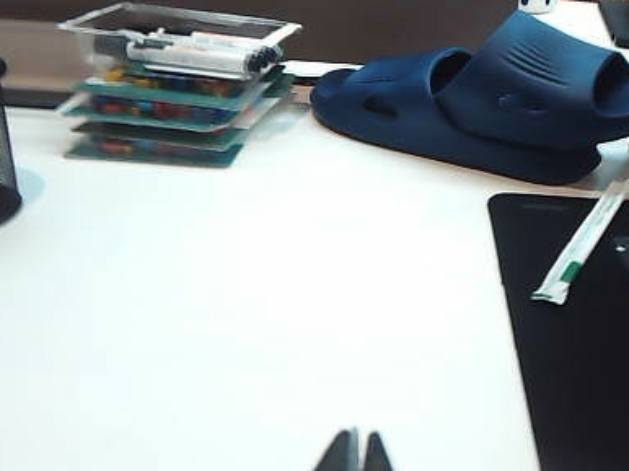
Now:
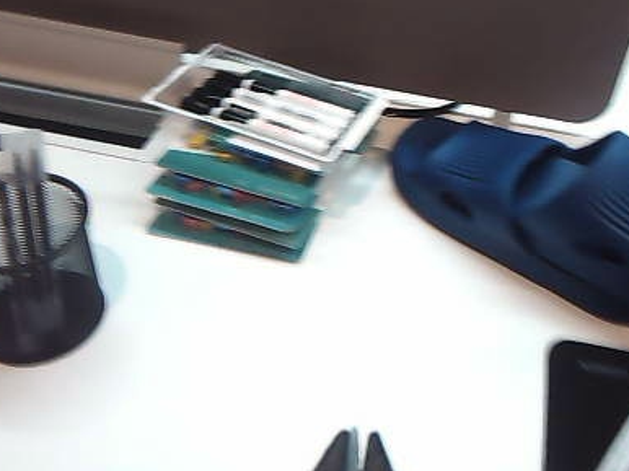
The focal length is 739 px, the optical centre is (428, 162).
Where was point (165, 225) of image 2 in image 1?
[86, 152]
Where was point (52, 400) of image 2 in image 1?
out of view
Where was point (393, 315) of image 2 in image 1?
[330, 193]
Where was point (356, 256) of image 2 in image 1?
[285, 162]
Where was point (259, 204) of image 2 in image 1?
[182, 115]
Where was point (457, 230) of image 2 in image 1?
[383, 135]
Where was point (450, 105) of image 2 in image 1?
hidden
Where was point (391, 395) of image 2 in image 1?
[337, 238]
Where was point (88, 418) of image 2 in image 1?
[7, 274]
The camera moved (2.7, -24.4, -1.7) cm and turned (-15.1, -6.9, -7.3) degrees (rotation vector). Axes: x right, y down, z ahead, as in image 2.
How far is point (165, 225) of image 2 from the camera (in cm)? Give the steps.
Same point in image 1: (86, 152)
Lens distortion: small
With the camera's turn undone = (86, 152) rotated by (15.1, 6.9, 7.3) degrees = (193, -81)
Shift in y = -81 - 225 = -306 px
Pixels from centre = -81 - 162 = -243 px
Depth = (focal length · move down - pixels from centre · move ahead) / shift = (739 · (-24.4) - (-243) · (-1.7)) / (-306) = (-18031.6 - 413.1) / (-306) = -18444.7 / (-306) = 60.3 cm
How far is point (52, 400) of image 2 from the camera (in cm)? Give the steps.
Same point in image 1: out of view, so can't triangulate
Depth ≈ 48.1 cm
